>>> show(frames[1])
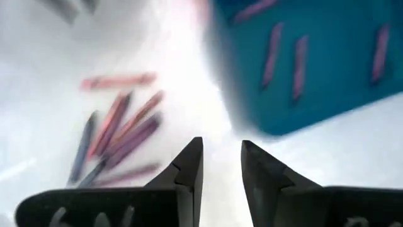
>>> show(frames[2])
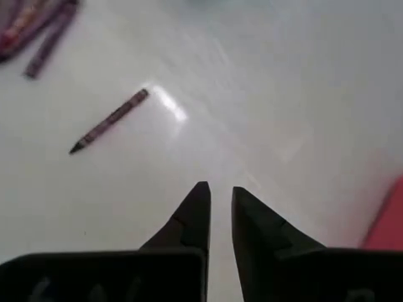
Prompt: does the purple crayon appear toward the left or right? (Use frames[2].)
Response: left

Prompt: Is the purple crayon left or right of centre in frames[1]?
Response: left

